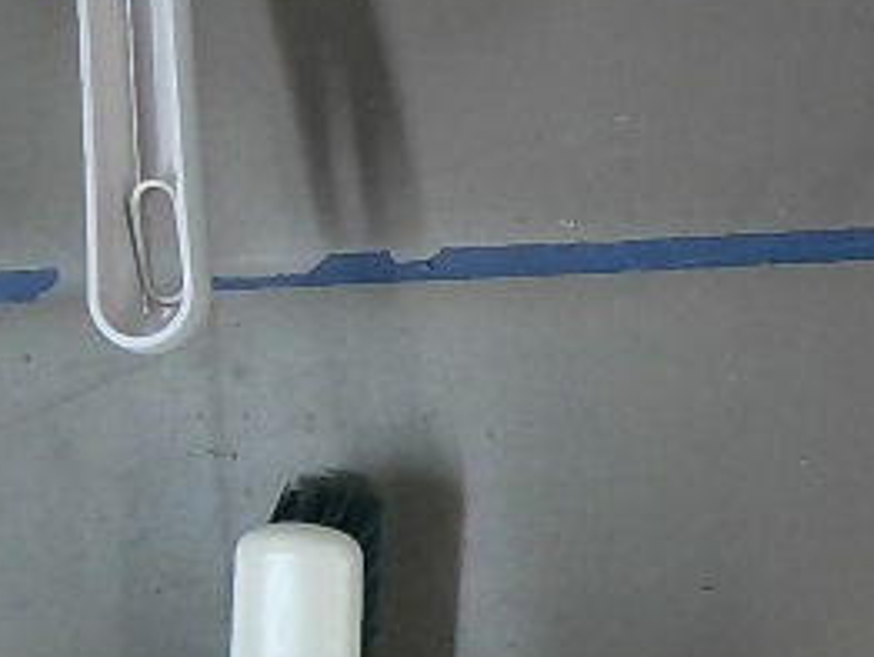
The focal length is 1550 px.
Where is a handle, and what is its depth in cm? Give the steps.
Position in the image: (145, 228)
Endpoints: (84, 129), (194, 122)
Apparent size = sqrt((194 - 84)**2 + (129 - 122)**2) = 110 px
Real size ~ 2.9 cm
Distance from the camera = focal length * real size / apparent size = 1550 * 2.9 / 110 = 40.9 cm
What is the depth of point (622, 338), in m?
0.50
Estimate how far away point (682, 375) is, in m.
0.50
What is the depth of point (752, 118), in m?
0.48
